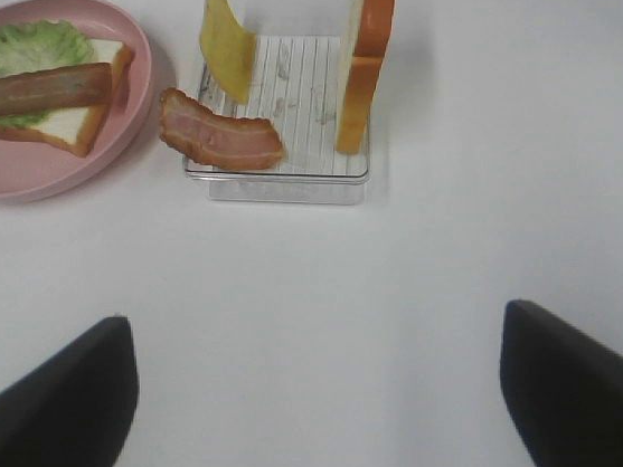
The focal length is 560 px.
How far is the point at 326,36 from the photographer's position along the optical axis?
50.0 cm

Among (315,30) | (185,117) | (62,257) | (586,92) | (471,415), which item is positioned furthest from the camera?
(315,30)

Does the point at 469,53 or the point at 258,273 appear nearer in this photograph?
the point at 258,273

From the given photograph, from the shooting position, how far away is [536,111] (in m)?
0.452

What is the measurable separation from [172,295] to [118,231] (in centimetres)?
7.0

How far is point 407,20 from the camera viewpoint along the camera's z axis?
502mm

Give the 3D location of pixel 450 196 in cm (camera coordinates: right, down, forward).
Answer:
(10.5, -2.9, 42.4)

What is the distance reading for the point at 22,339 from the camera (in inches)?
15.57

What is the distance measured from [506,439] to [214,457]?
179mm

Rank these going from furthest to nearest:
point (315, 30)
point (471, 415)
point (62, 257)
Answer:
point (315, 30), point (62, 257), point (471, 415)

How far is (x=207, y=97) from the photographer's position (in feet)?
1.405

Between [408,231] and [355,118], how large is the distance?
0.302ft

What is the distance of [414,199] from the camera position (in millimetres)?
424

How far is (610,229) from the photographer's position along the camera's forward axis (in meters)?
0.405

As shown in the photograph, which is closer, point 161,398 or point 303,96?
point 161,398

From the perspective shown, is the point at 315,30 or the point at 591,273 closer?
the point at 591,273

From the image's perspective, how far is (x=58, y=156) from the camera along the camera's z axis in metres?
0.453

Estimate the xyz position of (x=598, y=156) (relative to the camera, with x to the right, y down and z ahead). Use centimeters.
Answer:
(22.0, -5.9, 43.1)

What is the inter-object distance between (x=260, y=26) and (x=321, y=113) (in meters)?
0.107

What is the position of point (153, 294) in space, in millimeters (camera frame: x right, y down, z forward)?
(-113, 43, 404)

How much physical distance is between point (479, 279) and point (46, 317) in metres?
0.305

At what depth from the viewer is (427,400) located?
1.193 feet

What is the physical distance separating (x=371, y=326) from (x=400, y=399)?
0.162ft
